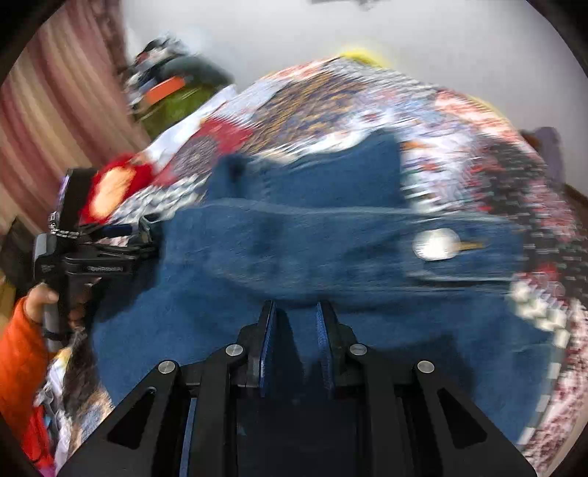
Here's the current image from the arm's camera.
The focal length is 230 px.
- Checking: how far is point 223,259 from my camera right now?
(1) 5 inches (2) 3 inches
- 1
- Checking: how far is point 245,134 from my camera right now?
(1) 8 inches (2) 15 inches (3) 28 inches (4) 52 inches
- 2
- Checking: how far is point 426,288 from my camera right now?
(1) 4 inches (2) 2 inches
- 1
